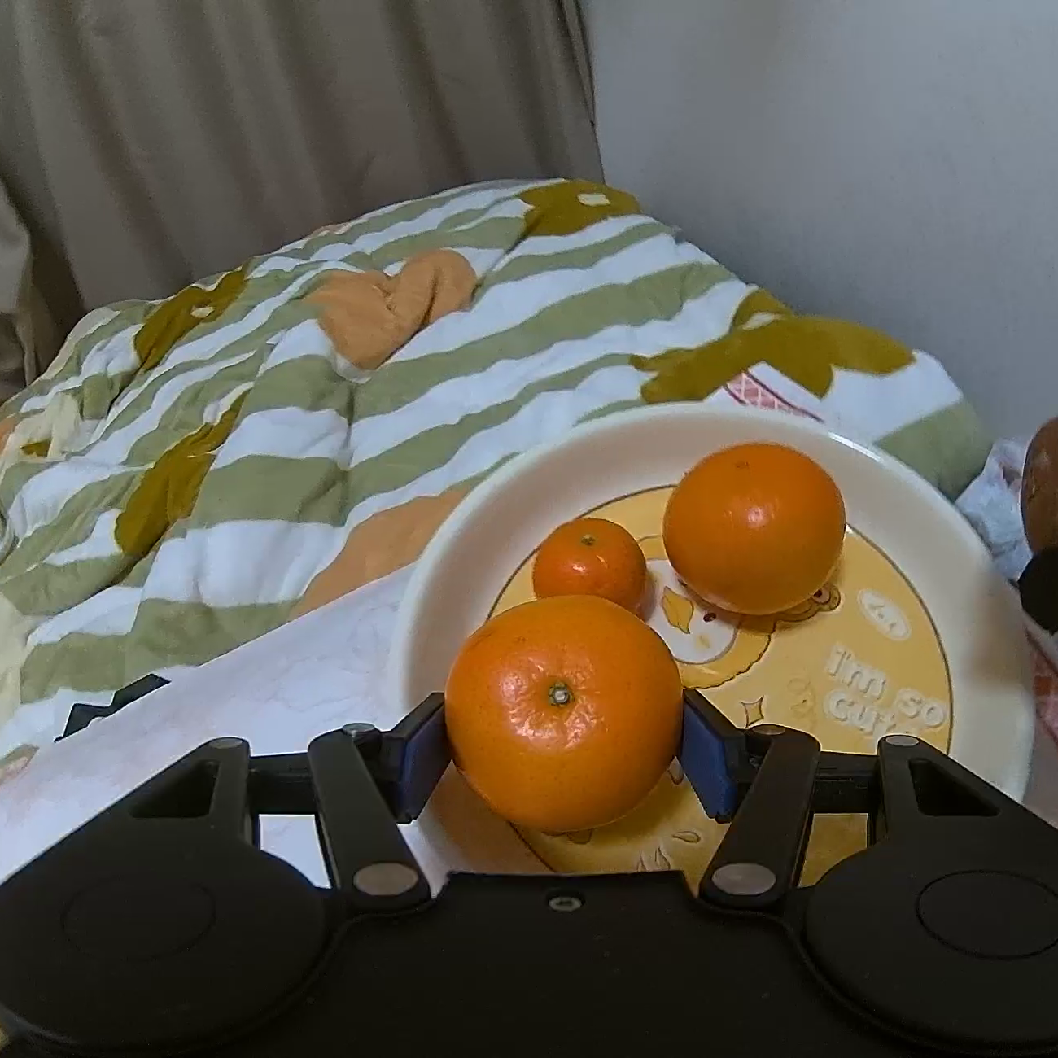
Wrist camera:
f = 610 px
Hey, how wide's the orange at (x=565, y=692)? 2.1 in.
